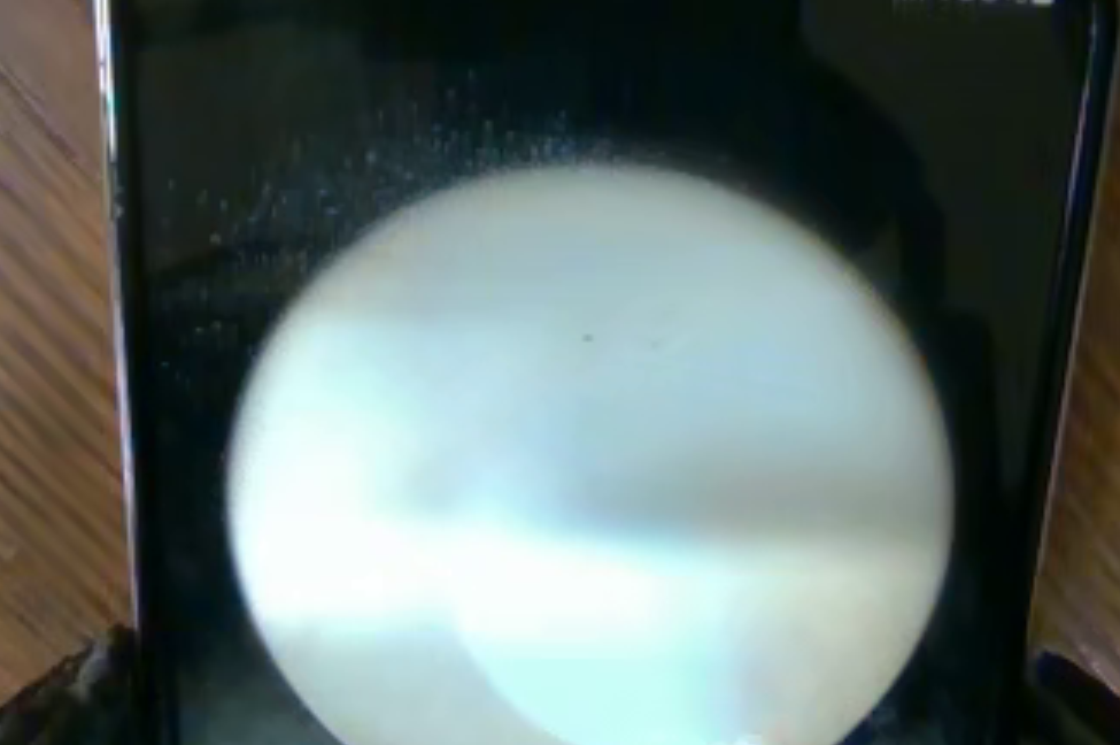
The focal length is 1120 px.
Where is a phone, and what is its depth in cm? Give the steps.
Location: (790, 60)
Edges: (122, 398), (1063, 398)
Apparent size = 1063 − 122 = 941 px
Real size ≈ 7.4 cm
Depth = focal length × real size / apparent size = 1120 × 7.4 / 941 = 8.8 cm
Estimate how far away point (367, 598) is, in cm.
8.5
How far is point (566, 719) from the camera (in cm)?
8.7
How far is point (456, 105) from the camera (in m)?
0.082
